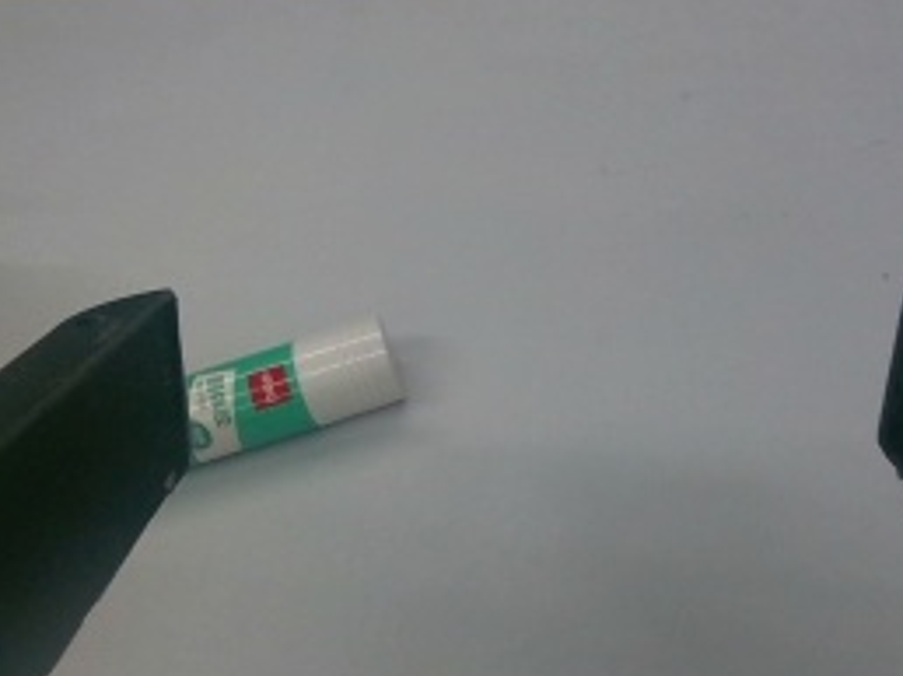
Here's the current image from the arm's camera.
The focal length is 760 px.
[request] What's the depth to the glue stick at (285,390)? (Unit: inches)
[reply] 8.0 in from the camera.
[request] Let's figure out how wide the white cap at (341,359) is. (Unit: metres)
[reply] 0.024 m
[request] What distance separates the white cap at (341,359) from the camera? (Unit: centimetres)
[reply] I'd say 20.5 cm.
